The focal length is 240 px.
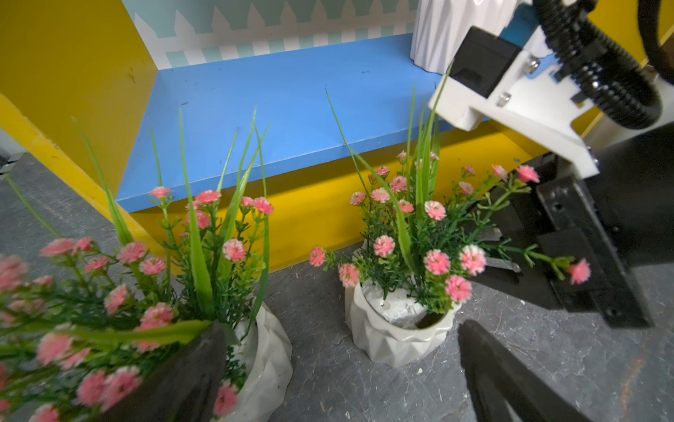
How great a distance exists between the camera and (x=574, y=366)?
21.1 cm

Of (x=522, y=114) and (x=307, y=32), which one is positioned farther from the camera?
(x=307, y=32)

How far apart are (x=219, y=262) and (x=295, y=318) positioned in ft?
0.495

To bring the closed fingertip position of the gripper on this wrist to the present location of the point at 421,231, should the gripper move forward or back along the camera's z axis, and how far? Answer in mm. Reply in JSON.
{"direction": "forward", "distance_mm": 25}

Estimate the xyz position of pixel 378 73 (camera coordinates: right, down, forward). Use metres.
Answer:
(0.042, -0.135, 0.260)

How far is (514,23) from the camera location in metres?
0.123

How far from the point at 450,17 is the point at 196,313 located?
0.296 m

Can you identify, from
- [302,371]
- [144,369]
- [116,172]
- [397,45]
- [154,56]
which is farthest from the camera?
[154,56]

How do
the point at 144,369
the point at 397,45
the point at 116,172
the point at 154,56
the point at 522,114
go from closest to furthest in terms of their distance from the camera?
the point at 144,369 → the point at 522,114 → the point at 116,172 → the point at 397,45 → the point at 154,56

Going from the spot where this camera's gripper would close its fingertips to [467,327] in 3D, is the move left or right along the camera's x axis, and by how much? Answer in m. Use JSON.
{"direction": "right", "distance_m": 0.049}

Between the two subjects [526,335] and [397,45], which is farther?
[397,45]

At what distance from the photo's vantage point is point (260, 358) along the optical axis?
0.492 feet

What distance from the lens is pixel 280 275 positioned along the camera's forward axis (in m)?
0.266

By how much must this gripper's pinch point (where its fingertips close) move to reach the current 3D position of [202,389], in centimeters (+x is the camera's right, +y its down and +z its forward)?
(-4.7, 0.9, -1.4)

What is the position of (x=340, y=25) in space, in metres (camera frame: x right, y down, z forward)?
(0.001, -0.341, 0.479)

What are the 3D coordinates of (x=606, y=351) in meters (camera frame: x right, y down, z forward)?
(0.247, 0.128, 0.218)

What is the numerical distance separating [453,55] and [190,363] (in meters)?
0.298

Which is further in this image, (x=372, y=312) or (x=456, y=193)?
(x=372, y=312)

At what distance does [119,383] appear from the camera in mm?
90

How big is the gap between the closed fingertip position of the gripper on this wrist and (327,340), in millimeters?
150

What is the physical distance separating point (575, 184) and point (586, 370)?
21.5 cm

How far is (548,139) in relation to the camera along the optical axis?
0.395 ft

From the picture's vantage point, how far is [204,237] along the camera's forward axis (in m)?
0.113

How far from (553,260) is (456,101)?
0.309 ft

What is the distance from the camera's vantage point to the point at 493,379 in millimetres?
75

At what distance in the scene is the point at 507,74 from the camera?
0.122 m

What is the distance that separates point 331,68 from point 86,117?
21.3 cm
